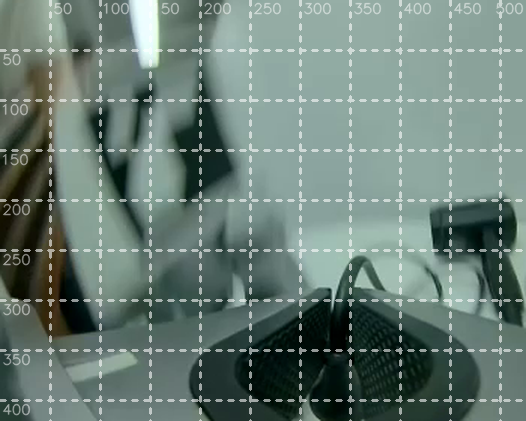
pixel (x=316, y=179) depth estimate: 830 mm
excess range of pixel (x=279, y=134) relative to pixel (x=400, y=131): 601 mm
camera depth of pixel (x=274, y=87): 925 mm
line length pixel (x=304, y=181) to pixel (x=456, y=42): 729 mm
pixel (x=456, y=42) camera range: 225 mm
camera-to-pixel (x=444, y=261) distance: 250 mm
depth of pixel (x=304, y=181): 920 mm
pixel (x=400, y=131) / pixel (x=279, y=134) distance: 665 mm
